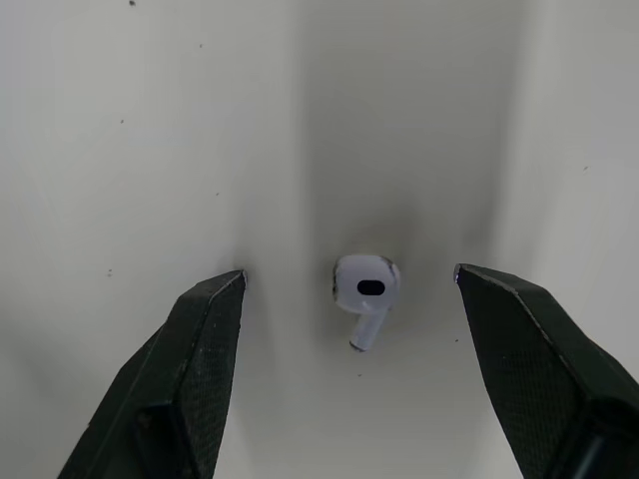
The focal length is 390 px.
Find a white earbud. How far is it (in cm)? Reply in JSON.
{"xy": [364, 278], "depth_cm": 9.8}
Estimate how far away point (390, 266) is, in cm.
9.9
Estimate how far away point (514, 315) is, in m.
0.075
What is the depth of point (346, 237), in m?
0.100
